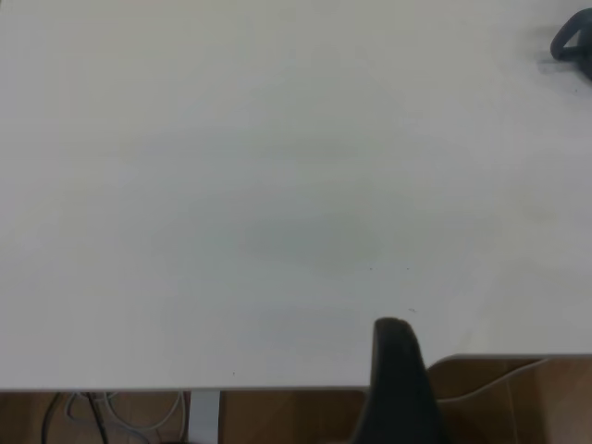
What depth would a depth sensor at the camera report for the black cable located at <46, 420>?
Seen from the camera, the black cable located at <46, 420> lies at a depth of 1230 millimetres.

